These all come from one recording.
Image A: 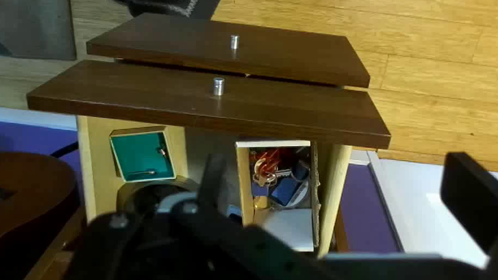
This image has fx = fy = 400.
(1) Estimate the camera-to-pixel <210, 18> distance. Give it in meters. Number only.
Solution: 1.40
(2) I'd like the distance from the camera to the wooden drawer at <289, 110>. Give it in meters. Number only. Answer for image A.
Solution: 0.40
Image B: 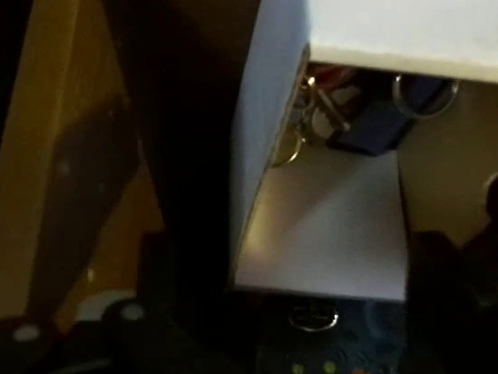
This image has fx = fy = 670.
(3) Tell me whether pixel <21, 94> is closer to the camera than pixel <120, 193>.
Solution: yes
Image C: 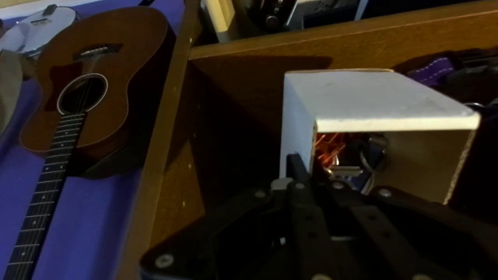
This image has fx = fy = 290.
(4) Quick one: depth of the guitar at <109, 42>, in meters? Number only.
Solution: 0.74
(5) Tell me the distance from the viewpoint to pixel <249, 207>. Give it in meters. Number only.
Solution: 0.11
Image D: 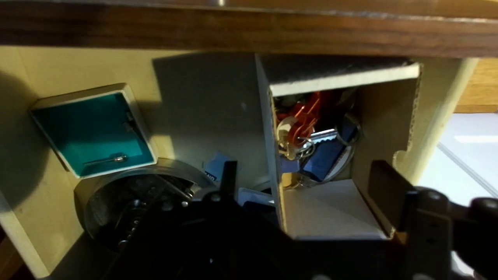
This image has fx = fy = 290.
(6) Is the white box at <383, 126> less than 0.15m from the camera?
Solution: no
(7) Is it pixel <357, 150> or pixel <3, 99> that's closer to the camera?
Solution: pixel <3, 99>
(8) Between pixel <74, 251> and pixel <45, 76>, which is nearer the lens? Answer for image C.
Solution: pixel <74, 251>
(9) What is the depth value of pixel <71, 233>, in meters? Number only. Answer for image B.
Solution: 0.18
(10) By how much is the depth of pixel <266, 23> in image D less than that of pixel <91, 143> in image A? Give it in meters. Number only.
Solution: 0.35
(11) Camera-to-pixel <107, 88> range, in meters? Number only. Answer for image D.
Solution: 0.22
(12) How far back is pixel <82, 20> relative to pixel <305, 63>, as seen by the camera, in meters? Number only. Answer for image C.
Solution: 0.57
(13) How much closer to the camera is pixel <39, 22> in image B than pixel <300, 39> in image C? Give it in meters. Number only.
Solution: 0.03
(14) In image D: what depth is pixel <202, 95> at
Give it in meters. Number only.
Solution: 0.24
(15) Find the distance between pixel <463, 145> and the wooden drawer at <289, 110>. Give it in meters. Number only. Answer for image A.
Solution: 1.40
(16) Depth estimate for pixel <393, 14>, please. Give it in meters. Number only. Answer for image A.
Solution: 1.35
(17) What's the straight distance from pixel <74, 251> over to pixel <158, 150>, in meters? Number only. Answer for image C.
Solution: 0.57
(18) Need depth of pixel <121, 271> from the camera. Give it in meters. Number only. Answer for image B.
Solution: 0.22
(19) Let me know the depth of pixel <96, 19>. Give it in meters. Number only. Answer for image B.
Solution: 0.22
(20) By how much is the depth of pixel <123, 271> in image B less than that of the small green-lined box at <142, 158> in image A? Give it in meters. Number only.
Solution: 0.30
